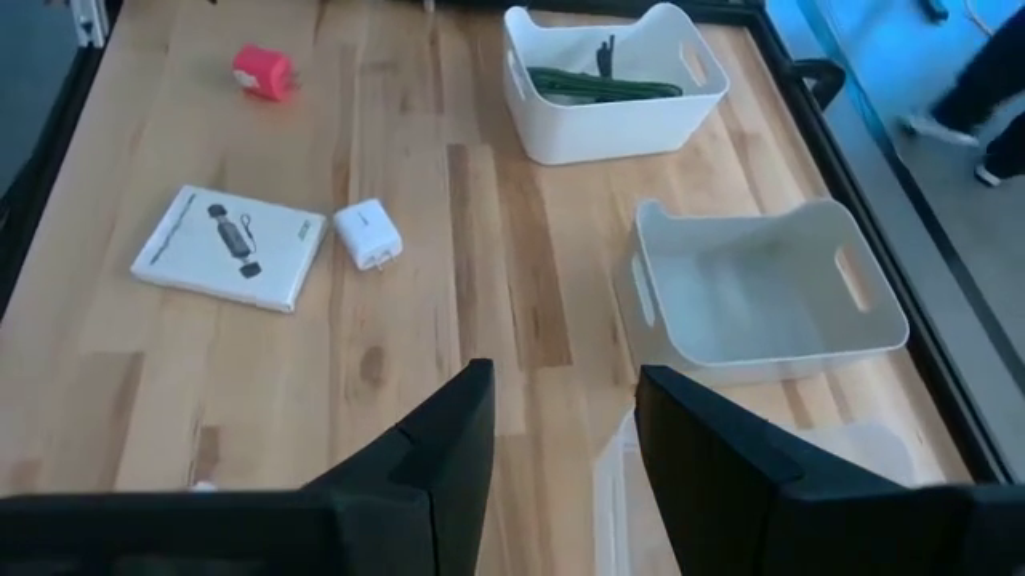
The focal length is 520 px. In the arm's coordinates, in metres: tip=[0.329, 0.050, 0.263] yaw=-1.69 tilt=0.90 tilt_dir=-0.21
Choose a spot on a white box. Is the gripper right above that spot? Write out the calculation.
White box: at (229, 248)
Where the gripper would land: (489, 527)
Offset right in the image ≈ -0.206 m
Offset up in the image ≈ 0.184 m
Image right, in the arm's axes = (cos(yaw), sin(yaw)) = (cos(-1.69), sin(-1.69)) = (-0.119, -0.993)
Image up, in the arm's axes = (-sin(yaw), cos(yaw)) = (0.993, -0.119)
Move = offset right × image right + offset up × image up = -0.206 × (-0.119, -0.993) + 0.184 × (0.993, -0.119) = (0.207, 0.183) m
Goal = tip + move = (0.329, 0.050) + (0.207, 0.183) = (0.536, 0.233) m
Length of the move = √(0.207² + 0.183²) = 0.276 m
Lined up (within 0.02 m)? 0.276 ≥ 0.02, so no
